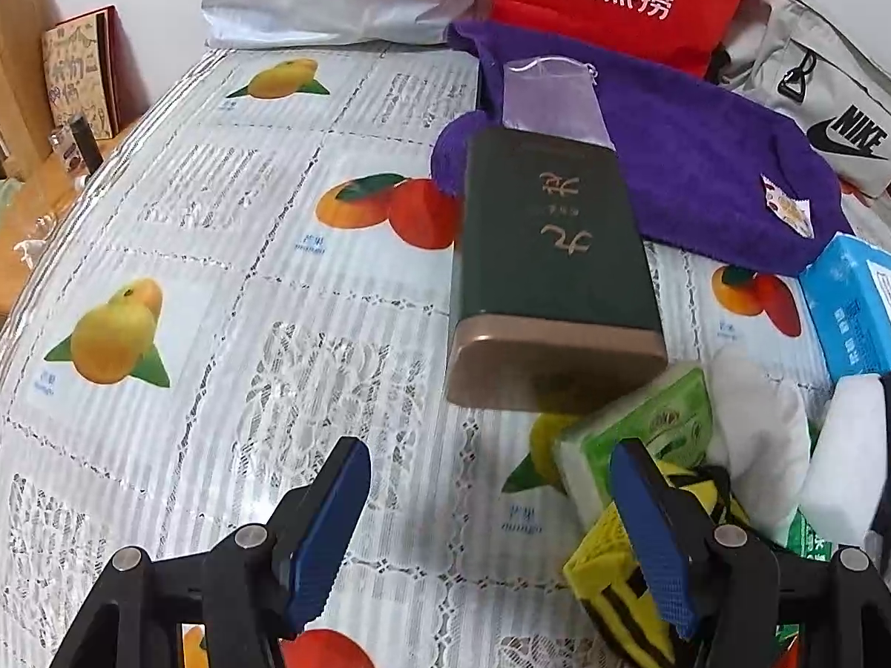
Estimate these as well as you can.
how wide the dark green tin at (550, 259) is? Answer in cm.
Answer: 7.9 centimeters
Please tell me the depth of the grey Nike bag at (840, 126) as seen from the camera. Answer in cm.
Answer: 36.1 centimeters
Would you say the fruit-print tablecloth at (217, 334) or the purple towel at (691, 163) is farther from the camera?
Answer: the purple towel
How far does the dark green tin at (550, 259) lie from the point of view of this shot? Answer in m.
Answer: 0.169 meters
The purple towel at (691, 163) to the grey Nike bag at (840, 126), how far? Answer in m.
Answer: 0.246 meters
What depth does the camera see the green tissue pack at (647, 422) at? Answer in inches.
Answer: 6.5 inches
